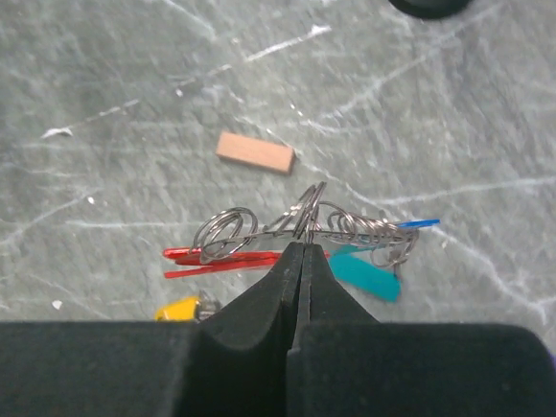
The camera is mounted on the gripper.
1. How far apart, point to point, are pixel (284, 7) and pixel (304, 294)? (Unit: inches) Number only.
16.9
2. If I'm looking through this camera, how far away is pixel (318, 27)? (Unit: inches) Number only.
17.5
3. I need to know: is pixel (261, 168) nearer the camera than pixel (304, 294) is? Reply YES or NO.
NO.
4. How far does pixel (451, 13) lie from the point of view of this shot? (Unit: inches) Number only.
16.7
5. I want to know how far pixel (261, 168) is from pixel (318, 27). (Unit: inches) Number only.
6.6
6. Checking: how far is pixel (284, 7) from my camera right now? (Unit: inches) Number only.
17.8
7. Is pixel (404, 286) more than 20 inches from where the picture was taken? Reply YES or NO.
NO.
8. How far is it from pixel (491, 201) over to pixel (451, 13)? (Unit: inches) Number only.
8.1
